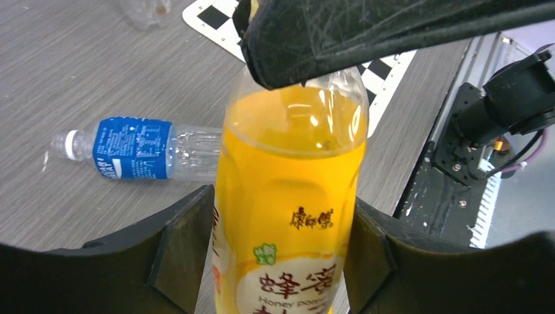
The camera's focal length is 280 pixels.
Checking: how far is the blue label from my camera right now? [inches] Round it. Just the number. 11
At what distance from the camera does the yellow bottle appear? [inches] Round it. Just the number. 3
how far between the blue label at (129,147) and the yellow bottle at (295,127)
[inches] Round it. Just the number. 10
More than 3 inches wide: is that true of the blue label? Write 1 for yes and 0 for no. 0
